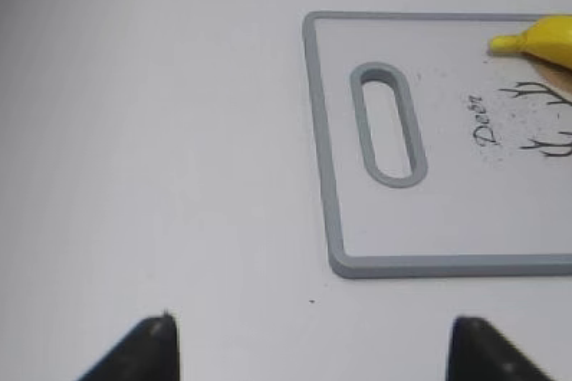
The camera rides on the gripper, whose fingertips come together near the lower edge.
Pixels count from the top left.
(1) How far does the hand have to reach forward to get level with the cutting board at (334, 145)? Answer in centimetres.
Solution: 32.5 centimetres.
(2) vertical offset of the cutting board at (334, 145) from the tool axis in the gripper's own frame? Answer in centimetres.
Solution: Down by 6.3 centimetres.
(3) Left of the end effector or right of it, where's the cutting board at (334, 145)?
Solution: Right.
